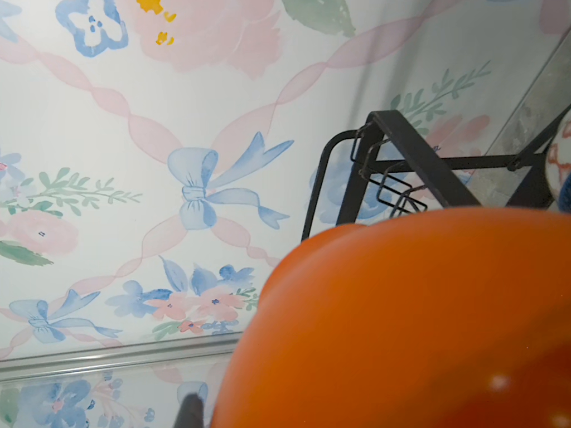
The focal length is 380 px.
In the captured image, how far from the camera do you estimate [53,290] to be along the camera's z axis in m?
0.553

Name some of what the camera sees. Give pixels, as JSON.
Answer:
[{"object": "plain orange bowl", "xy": [432, 359]}]

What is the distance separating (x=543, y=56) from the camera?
1.497 ft

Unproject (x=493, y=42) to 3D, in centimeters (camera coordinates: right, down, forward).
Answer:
(20.8, -16.7, 42.9)

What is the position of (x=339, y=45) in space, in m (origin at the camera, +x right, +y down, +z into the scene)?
(0.050, -0.158, 0.384)

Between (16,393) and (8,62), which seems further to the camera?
(16,393)

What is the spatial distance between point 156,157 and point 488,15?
1.207ft

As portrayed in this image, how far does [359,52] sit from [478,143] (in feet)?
0.748

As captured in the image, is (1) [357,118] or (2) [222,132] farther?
(1) [357,118]

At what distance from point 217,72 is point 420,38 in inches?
8.12

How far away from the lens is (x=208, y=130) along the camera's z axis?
0.417m

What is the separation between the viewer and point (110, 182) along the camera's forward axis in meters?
0.433

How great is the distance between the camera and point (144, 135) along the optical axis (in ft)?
1.311

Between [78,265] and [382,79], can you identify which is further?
[78,265]

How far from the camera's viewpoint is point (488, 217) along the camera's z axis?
3.09 inches

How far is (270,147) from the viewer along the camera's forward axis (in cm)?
45.7

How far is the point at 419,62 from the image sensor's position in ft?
1.392
